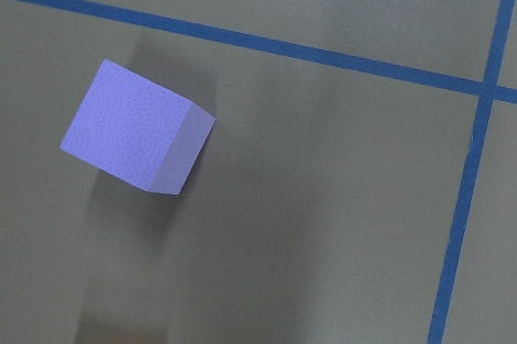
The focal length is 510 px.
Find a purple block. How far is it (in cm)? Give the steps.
Position in the image: (134, 130)
Endpoints: (81, 102), (194, 159)
Size in pixels = √((194 - 81)² + (159 - 102)²) = 127 px
Real size ≈ 8.0 cm
Depth = focal length · real size / size in pixels = 510 · 8.0 / 127 = 32.1 cm
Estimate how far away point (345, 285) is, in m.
0.36
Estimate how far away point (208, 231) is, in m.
0.36
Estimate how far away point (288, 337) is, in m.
0.36
